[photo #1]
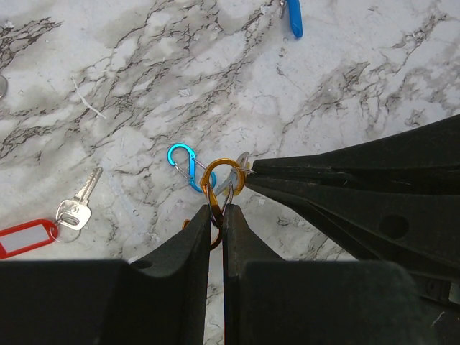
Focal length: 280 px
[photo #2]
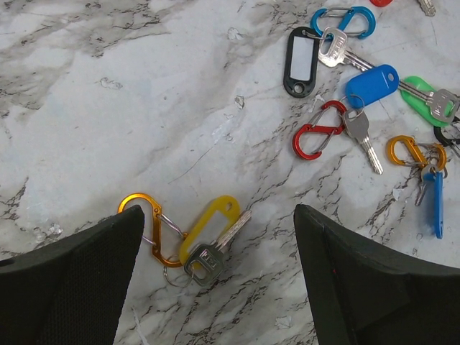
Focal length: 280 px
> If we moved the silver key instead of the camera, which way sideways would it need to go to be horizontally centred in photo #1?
right
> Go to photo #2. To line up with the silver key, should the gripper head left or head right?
right
